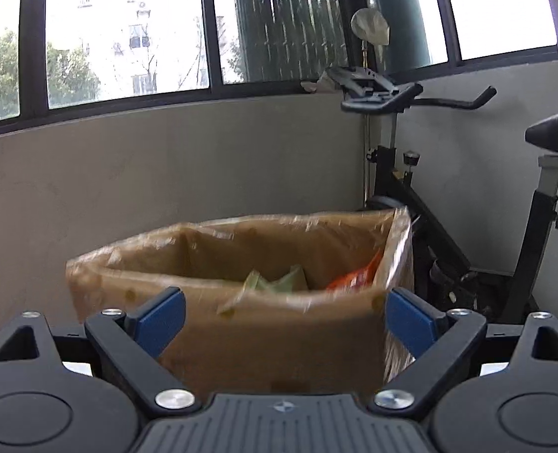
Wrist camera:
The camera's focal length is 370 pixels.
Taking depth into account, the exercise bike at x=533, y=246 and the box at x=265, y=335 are 82.2 centimeters apart.
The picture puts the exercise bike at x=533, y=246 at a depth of 75.0 centimeters.
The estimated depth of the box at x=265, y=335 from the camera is 21.1 centimeters.
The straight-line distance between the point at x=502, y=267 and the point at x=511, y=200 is 23.8 centimeters.
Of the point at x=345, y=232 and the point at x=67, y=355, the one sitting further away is the point at x=345, y=232.
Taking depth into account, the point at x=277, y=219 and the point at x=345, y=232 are 8.3 centimeters apart.
